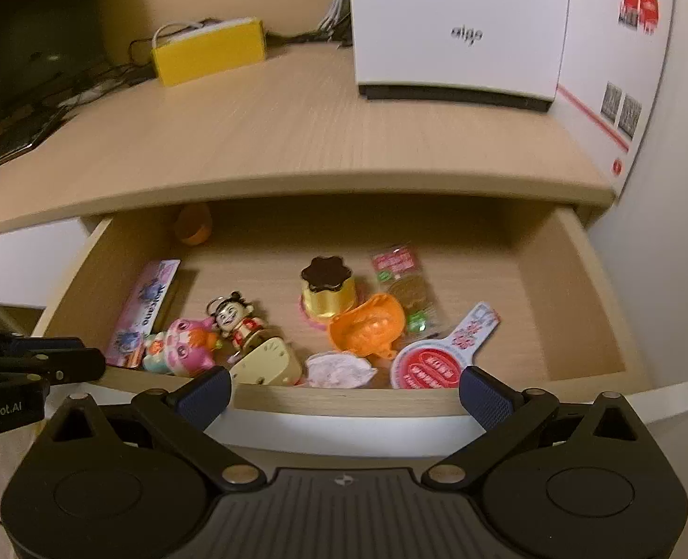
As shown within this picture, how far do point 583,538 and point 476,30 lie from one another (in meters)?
0.37

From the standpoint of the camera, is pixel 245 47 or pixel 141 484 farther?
pixel 245 47

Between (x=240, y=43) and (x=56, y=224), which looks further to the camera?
(x=240, y=43)

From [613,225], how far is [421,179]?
16.8 cm

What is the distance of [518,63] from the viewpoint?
26.9 cm

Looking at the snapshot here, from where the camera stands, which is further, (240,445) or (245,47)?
(245,47)

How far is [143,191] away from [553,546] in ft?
1.02

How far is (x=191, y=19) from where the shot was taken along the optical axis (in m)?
0.54

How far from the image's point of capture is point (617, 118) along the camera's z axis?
19.3 centimetres

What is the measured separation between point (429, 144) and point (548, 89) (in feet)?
0.58

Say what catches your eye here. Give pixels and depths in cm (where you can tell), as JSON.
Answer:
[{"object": "red-and-white packet", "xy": [433, 366]}, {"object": "yellow box", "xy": [208, 56], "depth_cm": 47.6}, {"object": "wooden drawer", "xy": [339, 402]}, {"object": "wall", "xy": [668, 253]}, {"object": "orange toy", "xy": [369, 328]}, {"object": "pudding toy", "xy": [328, 288]}]

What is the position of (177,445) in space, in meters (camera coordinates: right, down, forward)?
(-0.035, 0.034, 0.061)

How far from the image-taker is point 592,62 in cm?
20.7

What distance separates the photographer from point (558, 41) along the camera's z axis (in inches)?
9.42

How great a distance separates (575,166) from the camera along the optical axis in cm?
23.4

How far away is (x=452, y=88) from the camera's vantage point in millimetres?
309

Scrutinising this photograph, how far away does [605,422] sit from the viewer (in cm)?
6.7

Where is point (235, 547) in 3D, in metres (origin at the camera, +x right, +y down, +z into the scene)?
(-0.016, 0.038, 0.037)
